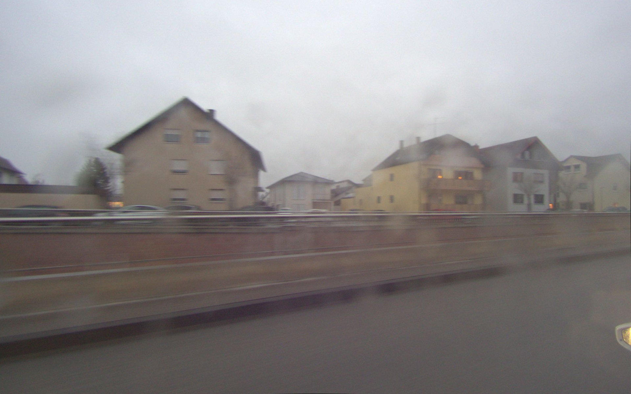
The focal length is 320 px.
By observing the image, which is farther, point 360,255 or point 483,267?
point 483,267

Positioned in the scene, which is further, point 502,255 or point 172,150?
point 172,150

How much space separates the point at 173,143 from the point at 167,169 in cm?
240

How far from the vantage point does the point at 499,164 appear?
4249cm

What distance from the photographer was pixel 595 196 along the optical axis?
4797cm

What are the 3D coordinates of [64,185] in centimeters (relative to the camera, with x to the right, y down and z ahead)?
(-1662, -91, 2125)

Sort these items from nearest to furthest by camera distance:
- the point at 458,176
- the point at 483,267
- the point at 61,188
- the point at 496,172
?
the point at 483,267 < the point at 61,188 < the point at 458,176 < the point at 496,172

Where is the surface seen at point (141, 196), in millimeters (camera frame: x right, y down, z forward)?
(-16511, -301, 30227)

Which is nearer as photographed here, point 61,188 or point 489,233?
point 489,233

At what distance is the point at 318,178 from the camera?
5674cm

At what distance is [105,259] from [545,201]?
1970 inches

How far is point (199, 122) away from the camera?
30.9m

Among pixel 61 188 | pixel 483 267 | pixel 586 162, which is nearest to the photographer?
pixel 483 267

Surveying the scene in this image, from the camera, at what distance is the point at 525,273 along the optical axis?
6.54 m

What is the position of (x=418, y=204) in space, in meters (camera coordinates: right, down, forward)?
(11.69, 0.53, 37.42)

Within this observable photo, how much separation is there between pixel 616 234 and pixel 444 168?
27.7m

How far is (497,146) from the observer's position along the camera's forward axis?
4616 centimetres

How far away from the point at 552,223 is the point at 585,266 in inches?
119

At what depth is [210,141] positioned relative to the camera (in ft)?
102

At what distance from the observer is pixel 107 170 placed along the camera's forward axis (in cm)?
1557

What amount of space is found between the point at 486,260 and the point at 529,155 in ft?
145

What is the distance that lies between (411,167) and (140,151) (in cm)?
2918

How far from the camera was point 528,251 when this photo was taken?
8466mm
